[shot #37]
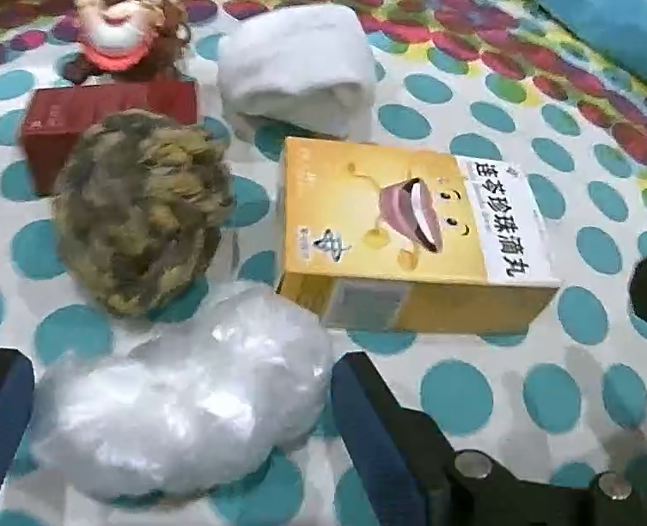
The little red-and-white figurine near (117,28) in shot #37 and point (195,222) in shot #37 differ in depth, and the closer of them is point (195,222) in shot #37.
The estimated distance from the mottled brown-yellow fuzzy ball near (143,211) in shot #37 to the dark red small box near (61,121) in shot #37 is 2.4 inches.
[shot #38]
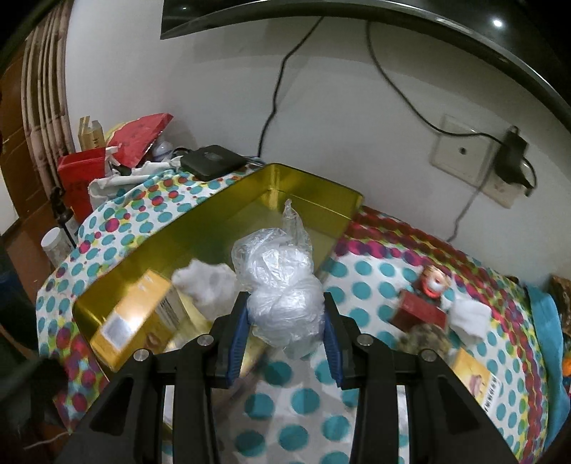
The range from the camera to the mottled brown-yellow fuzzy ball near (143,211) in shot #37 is 4.8 inches.
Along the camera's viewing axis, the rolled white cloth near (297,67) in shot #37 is 7.0 inches out.
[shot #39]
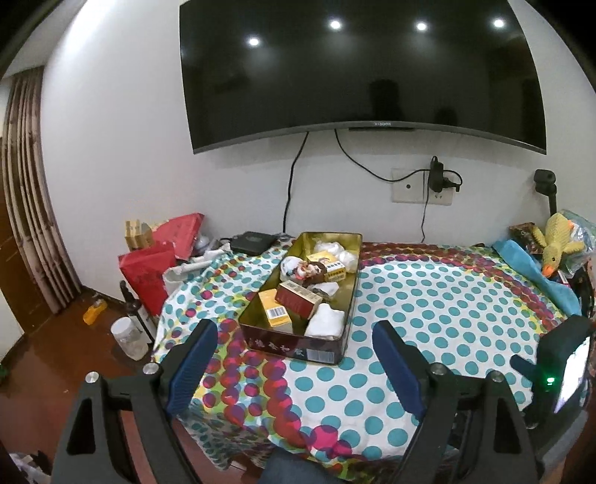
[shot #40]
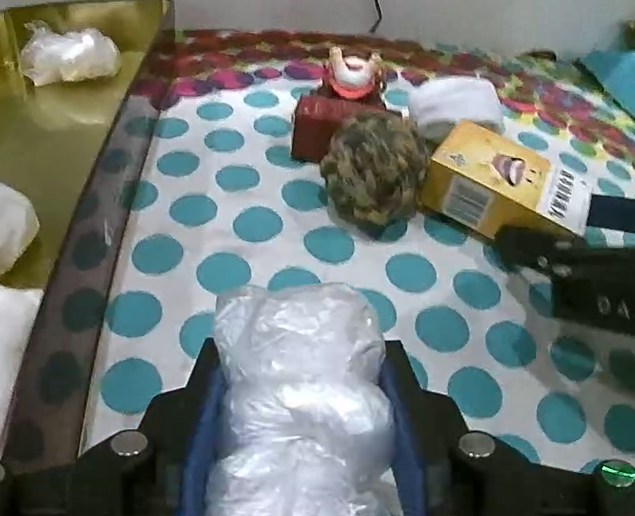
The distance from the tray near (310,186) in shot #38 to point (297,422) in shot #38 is 11.9 inches.
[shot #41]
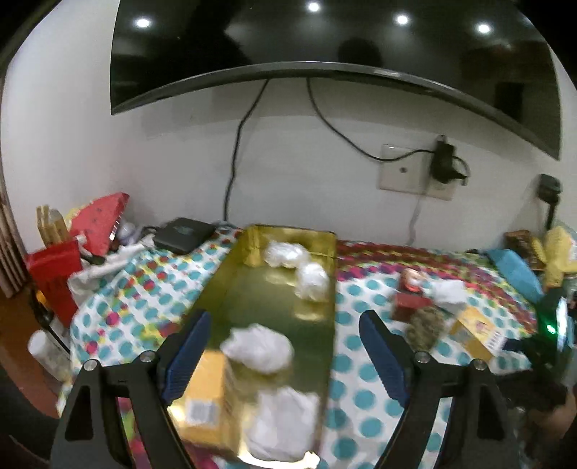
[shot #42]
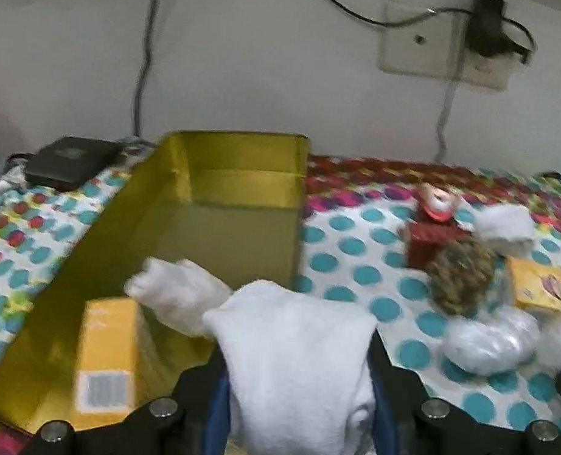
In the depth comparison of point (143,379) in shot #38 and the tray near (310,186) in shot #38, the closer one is point (143,379) in shot #38.
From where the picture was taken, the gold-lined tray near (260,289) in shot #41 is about 12.8 inches away.
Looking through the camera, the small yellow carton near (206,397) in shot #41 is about 5.4 inches away.
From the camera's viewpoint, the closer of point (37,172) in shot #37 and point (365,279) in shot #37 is point (365,279) in shot #37.
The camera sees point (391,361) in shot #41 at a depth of 2.8 inches.
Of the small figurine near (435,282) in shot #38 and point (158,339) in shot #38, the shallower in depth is point (158,339) in shot #38.
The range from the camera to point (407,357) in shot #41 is 2.7 inches.
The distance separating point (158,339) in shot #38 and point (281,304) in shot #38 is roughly 4.9 inches.
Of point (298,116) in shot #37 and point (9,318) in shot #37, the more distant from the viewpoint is point (298,116) in shot #37.
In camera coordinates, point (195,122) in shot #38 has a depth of 17.9 inches.
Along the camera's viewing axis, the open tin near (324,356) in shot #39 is 11.3 inches out.
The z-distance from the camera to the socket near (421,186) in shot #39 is 19.7 inches.
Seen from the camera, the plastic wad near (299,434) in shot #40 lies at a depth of 3.7 inches.
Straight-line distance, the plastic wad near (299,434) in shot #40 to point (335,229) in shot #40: 6.2 inches.
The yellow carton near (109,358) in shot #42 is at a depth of 6.3 inches.
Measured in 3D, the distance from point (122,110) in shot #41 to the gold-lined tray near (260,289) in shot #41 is 16.7 inches.
